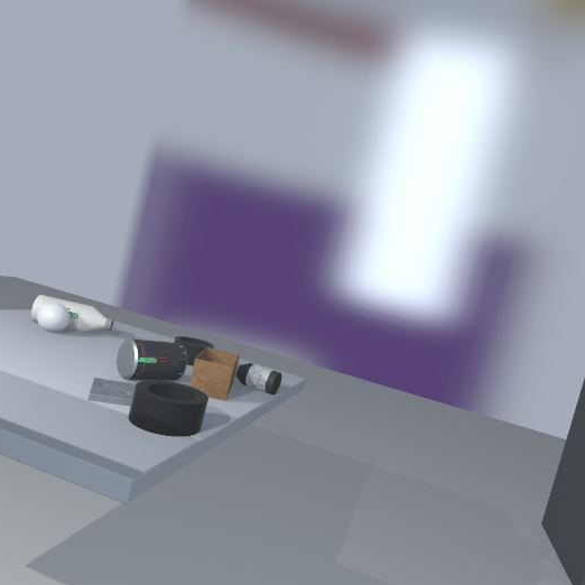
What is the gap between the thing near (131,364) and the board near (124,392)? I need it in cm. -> 3.3 centimeters
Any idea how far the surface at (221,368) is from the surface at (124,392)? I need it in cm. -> 18.2 centimeters
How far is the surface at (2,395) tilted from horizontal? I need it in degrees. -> 0°
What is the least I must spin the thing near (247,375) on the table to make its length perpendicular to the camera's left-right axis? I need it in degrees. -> 70°
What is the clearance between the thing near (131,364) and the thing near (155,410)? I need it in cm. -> 12.3 centimeters
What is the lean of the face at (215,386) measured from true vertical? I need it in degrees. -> 0°
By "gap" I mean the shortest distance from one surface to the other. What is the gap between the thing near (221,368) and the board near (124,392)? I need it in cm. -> 8.7 centimeters
